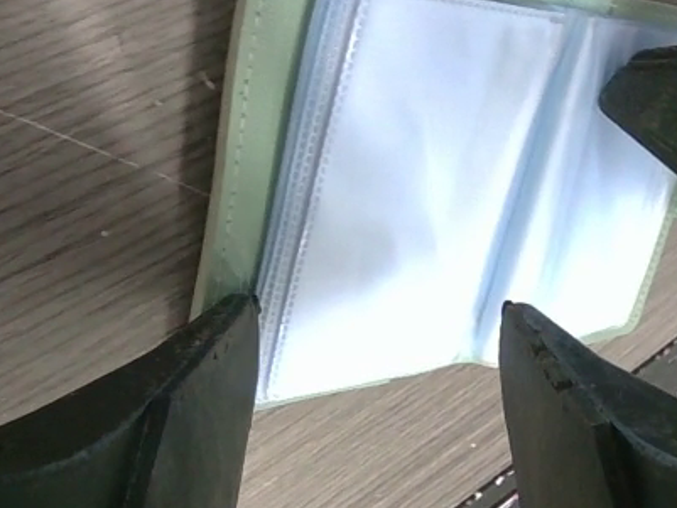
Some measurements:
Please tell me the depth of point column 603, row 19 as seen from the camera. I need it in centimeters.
16.9 centimeters

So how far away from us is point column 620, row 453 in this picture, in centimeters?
7.1 centimeters

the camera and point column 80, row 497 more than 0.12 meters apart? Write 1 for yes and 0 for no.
0

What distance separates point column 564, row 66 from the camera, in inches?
6.6 inches

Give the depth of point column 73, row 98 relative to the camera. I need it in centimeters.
12.0 centimeters

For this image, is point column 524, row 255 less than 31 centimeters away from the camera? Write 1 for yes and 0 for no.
1

